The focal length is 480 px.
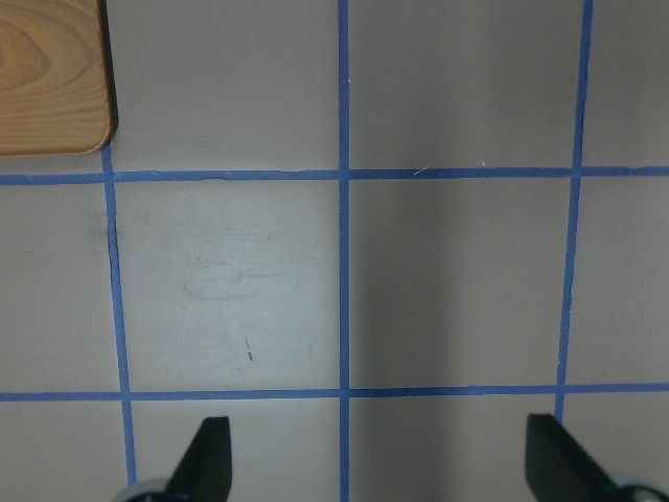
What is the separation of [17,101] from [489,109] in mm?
473

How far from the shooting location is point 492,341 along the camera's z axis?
20.80 inches

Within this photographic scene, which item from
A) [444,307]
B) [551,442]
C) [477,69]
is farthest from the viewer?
[444,307]

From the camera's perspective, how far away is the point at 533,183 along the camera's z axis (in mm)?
502

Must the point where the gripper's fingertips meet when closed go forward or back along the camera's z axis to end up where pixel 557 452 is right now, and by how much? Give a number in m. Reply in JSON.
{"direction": "back", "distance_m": 0.036}

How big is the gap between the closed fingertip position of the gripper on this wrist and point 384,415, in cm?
40.2

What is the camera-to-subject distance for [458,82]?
485 millimetres

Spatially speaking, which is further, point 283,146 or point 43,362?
point 43,362

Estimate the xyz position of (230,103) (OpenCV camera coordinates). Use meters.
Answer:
(-0.109, -0.148, 0.485)

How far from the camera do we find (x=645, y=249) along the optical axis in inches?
20.27

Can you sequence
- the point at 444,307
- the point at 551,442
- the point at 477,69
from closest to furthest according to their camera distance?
the point at 551,442
the point at 477,69
the point at 444,307

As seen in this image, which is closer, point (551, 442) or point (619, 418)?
point (551, 442)

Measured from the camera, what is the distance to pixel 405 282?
0.52 m

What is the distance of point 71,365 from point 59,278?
0.10 meters

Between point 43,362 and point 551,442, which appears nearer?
point 551,442

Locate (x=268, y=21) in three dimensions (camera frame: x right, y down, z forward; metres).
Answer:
(-0.069, -0.224, 0.473)

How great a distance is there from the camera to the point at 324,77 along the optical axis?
18.99 inches

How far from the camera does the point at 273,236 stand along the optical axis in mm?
507

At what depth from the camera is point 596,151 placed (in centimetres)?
49.8

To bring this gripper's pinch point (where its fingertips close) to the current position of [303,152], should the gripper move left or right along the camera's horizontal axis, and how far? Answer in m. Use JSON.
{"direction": "left", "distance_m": 0.048}

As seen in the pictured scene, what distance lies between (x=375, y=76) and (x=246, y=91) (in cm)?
13.0

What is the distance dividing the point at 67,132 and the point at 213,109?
14.8 cm

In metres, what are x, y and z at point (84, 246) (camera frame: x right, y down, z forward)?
(-0.267, -0.004, 0.505)

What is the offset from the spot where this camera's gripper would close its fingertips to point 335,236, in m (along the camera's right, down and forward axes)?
(-0.016, -0.073, 0.347)

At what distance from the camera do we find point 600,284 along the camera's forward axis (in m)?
0.52

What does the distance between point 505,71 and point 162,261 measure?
0.40m

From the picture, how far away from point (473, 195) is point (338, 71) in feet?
0.61
